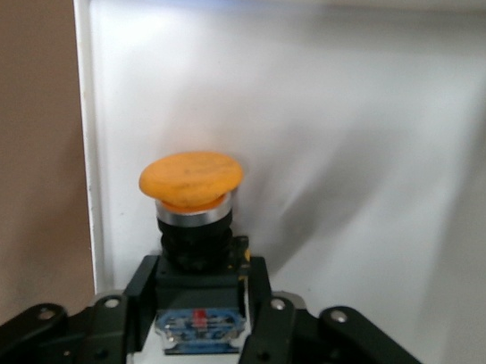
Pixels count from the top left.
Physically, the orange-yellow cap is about 4 cm in length.
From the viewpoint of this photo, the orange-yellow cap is 13 cm away.
